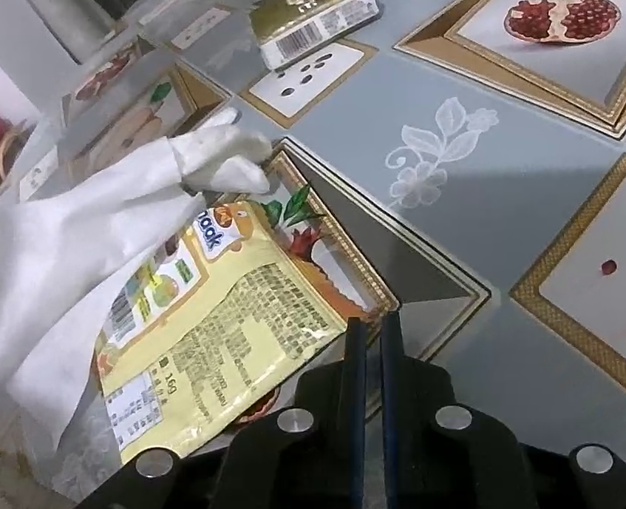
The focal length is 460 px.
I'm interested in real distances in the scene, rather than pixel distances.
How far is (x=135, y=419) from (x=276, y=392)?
56mm

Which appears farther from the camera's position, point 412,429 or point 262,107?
point 262,107

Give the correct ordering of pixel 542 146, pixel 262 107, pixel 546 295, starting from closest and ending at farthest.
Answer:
pixel 546 295 < pixel 542 146 < pixel 262 107

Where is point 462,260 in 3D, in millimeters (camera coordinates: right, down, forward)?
(47, 2, 139)

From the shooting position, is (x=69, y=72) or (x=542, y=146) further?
(x=69, y=72)

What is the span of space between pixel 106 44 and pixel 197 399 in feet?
1.994

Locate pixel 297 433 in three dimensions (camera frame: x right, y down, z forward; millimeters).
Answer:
(-3, 32, 77)

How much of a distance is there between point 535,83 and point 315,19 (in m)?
0.133

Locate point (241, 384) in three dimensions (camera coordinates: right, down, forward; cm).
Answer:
(-2.3, 4.1, 13.8)

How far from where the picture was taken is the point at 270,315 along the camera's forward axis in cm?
14.5

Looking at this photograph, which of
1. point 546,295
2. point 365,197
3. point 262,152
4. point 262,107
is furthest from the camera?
point 262,107

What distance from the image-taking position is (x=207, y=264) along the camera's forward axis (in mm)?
166

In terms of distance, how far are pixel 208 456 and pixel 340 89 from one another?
0.193 meters

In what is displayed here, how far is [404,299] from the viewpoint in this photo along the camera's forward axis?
5.55 inches

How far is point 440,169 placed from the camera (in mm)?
164

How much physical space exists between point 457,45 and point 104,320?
0.688ft

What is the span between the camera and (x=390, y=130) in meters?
0.189

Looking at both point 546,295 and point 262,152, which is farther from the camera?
point 262,152

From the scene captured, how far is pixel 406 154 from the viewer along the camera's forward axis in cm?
17.7

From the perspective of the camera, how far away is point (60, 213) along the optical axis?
0.173 metres

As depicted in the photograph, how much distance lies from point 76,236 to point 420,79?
0.170 meters

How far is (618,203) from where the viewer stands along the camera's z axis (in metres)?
0.120

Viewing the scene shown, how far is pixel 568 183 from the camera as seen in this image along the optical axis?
0.134 meters
